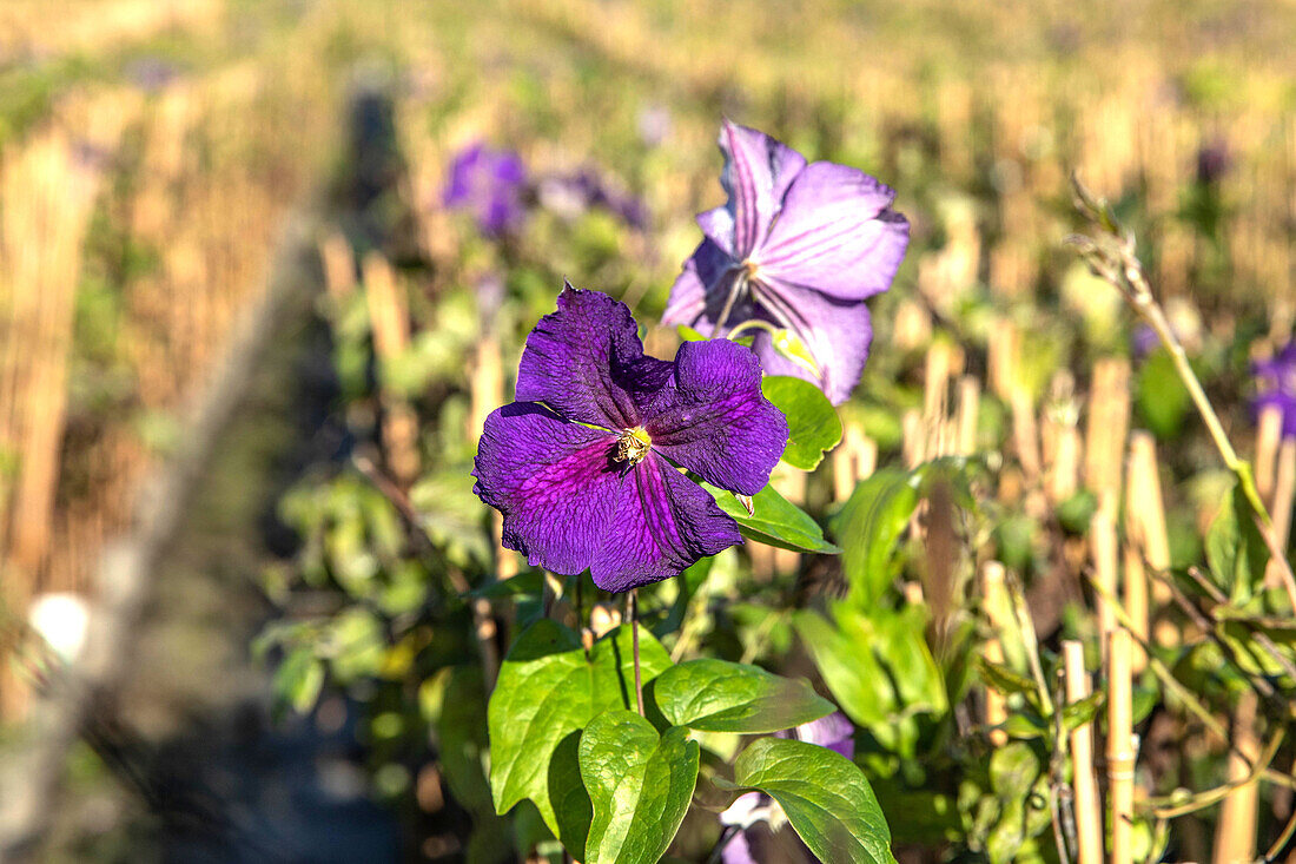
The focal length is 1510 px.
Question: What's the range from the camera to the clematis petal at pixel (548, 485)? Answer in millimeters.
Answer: Depth: 494 millimetres.

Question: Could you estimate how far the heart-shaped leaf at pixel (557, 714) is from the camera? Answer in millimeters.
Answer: 525 millimetres, roughly.

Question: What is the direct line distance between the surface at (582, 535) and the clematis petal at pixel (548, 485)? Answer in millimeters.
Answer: 21 millimetres or so.

